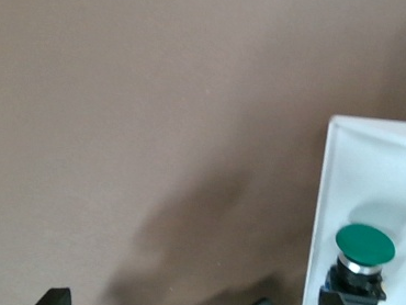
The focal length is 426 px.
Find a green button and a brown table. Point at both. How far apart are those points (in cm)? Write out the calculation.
Green button: pixel (361, 261), depth ≈ 27.1 cm
Brown table: pixel (92, 47), depth ≈ 36.6 cm
Gap across the image ≈ 25.7 cm
Depth gap = 36.6 - 27.1 = 9.5 cm
Distance = sqrt(gap across the image^2 + depth gap^2) = sqrt(25.7^2 + 9.5^2) = 27.4 cm
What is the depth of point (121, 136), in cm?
39.2
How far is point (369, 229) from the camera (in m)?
0.282
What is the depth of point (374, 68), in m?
0.334
